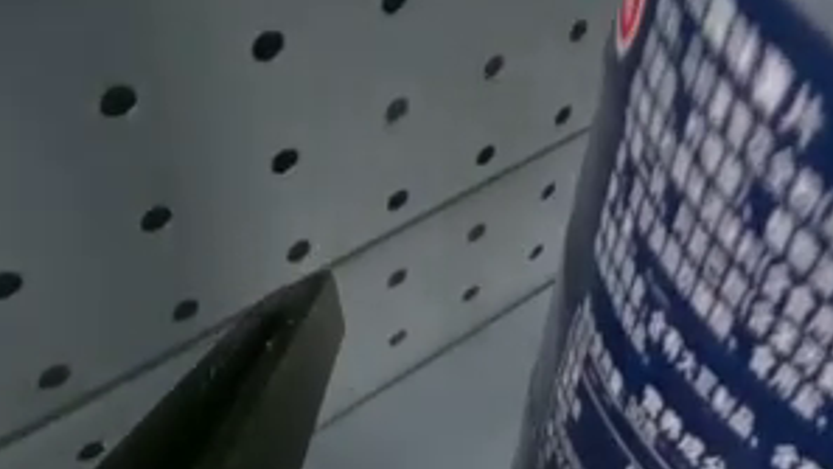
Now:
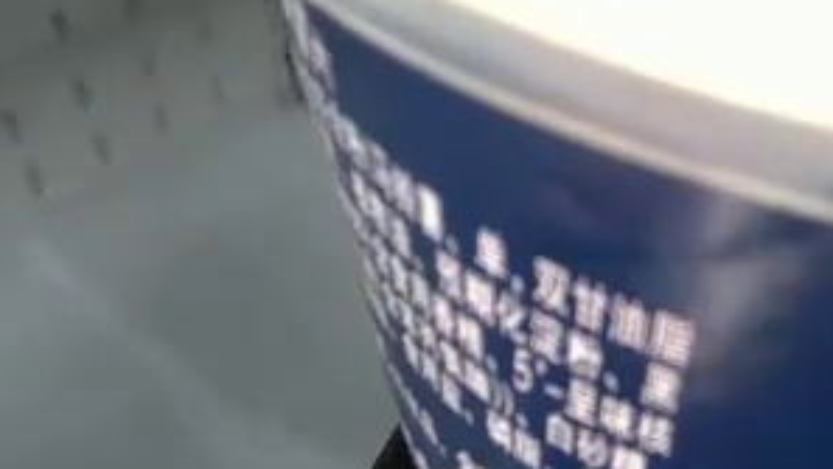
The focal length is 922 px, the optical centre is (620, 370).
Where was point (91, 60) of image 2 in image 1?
[427, 236]
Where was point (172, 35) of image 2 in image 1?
[523, 193]
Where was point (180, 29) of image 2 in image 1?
[535, 186]
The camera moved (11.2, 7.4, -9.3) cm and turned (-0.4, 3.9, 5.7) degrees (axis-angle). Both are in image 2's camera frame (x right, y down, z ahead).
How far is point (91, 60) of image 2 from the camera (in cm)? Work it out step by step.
Match in image 1: (427, 236)
Lens distortion: small
With the camera's turn undone = (427, 236) rotated by (0.4, -3.9, -5.7) degrees = (347, 250)
Disparity in x = 347 − 91 = 256 px
Pixels from centre = 347 − 620 = -273 px
Depth = (focal length × move right − pixels from centre × move ahead) / disparity = (922 × 11.2 − (-273) × (-9.3)) / 256 = (10326.4 − 2538.9) / 256 = 7787.5 / 256 = 30.4 cm
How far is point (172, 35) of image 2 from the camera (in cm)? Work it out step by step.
Match in image 1: (523, 193)
Lens distortion: small
With the camera's turn undone = (523, 193) rotated by (0.4, -3.9, -5.7) degrees = (441, 198)
Disparity in x = 441 − 172 = 269 px
Pixels from centre = 441 − 620 = -179 px
Depth = (focal length × move right − pixels from centre × move ahead) / disparity = (922 × 11.2 − (-179) × (-9.3)) / 269 = (10326.4 − 1664.7) / 269 = 8661.7 / 269 = 32.2 cm
